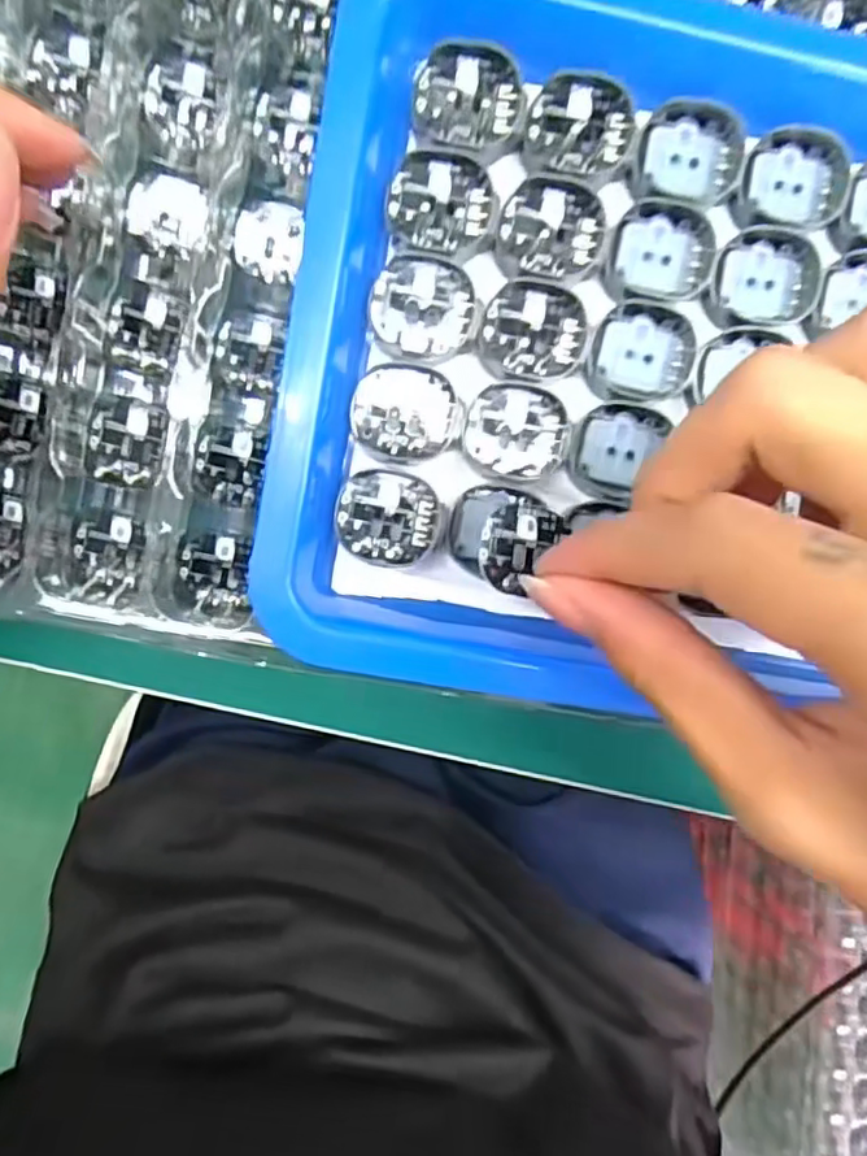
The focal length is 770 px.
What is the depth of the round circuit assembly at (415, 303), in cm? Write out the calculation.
Opposite edges: (368, 309), (476, 309)
True size: about 2.8 cm
Size in the image = 476 - 368 = 108 px
Depth = focal length * true size / size in the image = 770 * 2.8 / 108 = 20.0 cm
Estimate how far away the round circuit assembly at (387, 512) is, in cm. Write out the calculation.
Opposite edges: (334, 518), (440, 518)
True size: about 2.8 cm
Size in the image = 440 - 334 = 106 px
Depth = focal length * true size / size in the image = 770 * 2.8 / 106 = 20.3 cm
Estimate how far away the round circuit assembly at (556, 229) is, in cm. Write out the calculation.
Opposite edges: (497, 229), (605, 229)
True size: about 2.9 cm
Size in the image = 605 - 497 = 108 px
Depth = focal length * true size / size in the image = 770 * 2.9 / 108 = 20.7 cm
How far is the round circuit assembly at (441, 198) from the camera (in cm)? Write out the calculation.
Opposite edges: (385, 205), (496, 205)
True size: about 2.8 cm
Size in the image = 496 - 385 = 111 px
Depth = focal length * true size / size in the image = 770 * 2.8 / 111 = 19.4 cm
